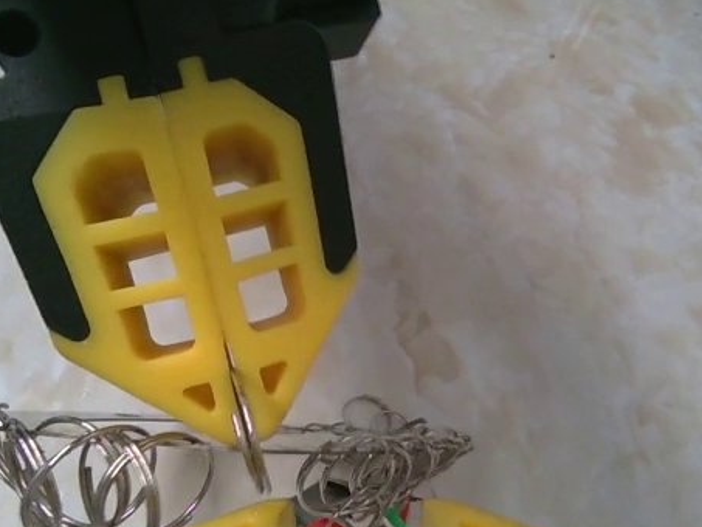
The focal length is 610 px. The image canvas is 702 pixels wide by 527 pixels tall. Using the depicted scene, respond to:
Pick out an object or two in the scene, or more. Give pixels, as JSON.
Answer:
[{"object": "keyring", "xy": [389, 456]}]

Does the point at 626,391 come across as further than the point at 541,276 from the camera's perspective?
No

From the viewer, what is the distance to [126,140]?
0.09 meters

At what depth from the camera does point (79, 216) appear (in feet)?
0.29

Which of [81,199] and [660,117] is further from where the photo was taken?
[660,117]

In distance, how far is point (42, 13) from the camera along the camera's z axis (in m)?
0.09

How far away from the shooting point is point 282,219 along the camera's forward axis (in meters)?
0.10

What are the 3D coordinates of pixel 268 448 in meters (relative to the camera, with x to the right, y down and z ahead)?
(-0.035, 0.078, 0.253)

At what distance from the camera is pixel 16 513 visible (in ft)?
0.73

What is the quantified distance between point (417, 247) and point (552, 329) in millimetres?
83

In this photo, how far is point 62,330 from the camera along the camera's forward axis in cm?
9.3

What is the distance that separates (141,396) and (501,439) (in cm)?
21.0

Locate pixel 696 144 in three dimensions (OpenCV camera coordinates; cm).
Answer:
(24.2, -8.3, 42.7)

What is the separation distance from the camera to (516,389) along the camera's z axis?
290 mm

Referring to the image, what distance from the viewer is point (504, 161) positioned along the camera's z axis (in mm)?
383

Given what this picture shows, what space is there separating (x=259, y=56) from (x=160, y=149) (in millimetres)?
20

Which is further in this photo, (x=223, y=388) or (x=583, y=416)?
(x=583, y=416)
